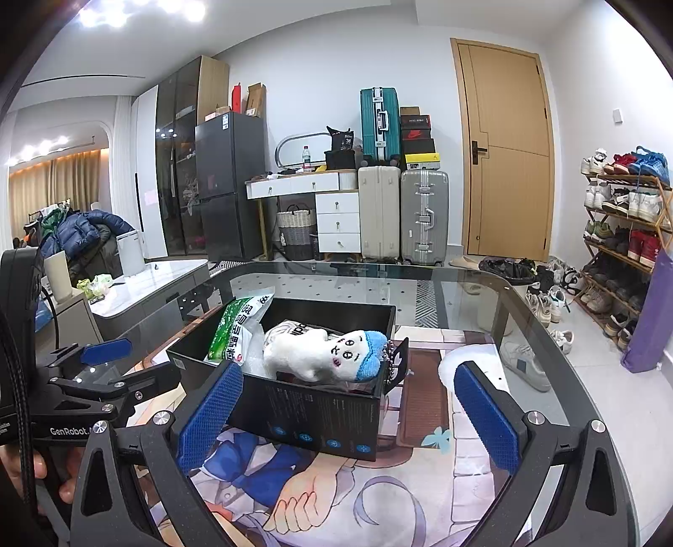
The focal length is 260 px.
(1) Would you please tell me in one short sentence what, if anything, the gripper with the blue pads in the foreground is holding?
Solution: The gripper's jaws are open and it isn't holding anything.
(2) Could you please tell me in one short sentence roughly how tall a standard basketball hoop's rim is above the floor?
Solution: A standard basketball rim is about 3.05 metres (10 feet) above the floor.
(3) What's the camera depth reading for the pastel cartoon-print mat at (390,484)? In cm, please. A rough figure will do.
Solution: Depth: 14 centimetres.
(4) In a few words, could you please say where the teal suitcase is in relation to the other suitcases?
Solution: On top of a silver-grey suitcase
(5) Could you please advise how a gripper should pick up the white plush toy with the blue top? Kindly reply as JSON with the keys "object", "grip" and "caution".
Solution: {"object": "white plush toy with a blue top", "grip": "close the jaws gently around the middle of its soft body", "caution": "lift it straight up slowly so that nothing around it gets snagged"}
